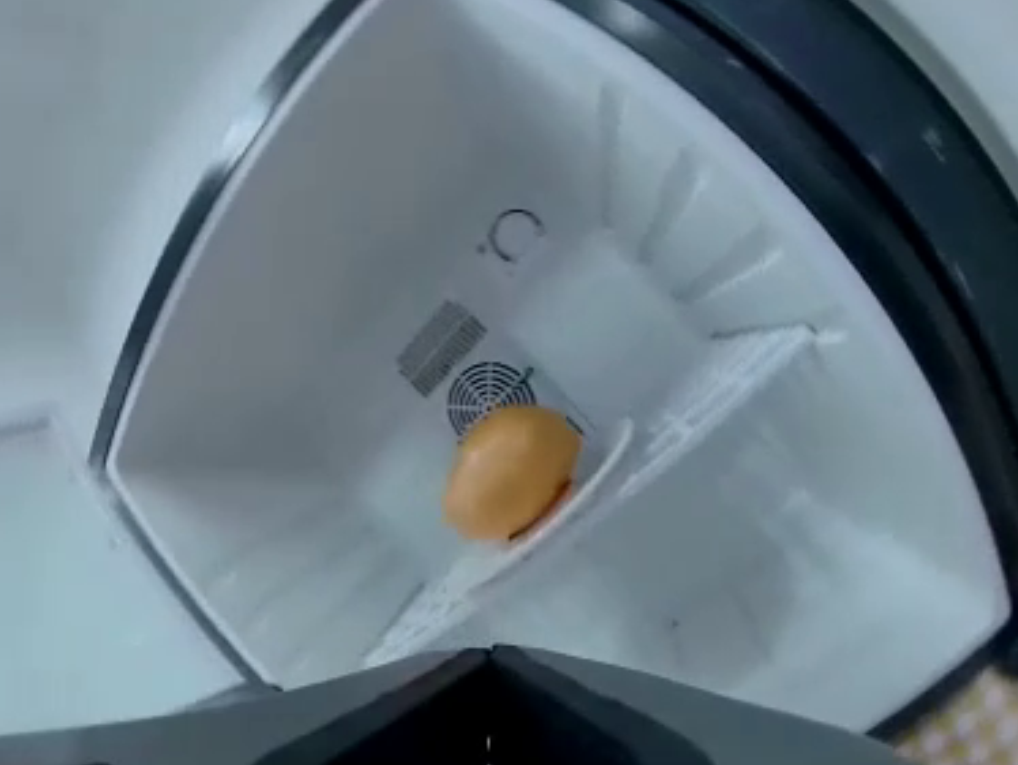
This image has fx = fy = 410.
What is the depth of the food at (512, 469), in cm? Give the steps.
Real span ≈ 8.3 cm
Opposite edges: (494, 541), (528, 406)
Apparent span = √((528 - 494)² + (541 - 406)²) = 139 px
Distance from the camera = focal length × real span / apparent span = 410 × 8.3 / 139 = 24.5 cm
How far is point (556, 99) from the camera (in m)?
0.166
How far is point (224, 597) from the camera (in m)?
0.248
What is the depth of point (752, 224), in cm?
13.4
